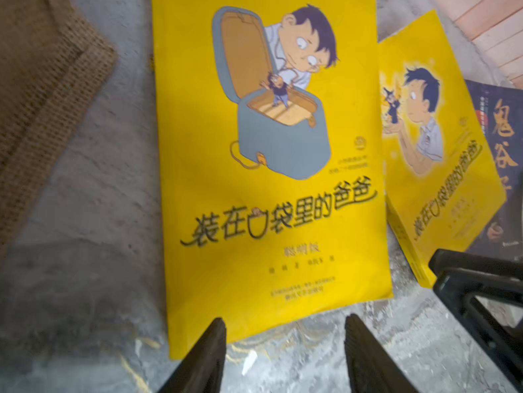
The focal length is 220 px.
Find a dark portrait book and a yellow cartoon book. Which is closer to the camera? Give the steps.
Dark portrait book: pixel (498, 102), depth ≈ 28.5 cm
Yellow cartoon book: pixel (268, 100), depth ≈ 13.2 cm
Compare the depths: 13.2 < 28.5
Answer: yellow cartoon book
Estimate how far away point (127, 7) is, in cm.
11.7
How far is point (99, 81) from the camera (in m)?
0.109
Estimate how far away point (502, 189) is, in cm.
24.4
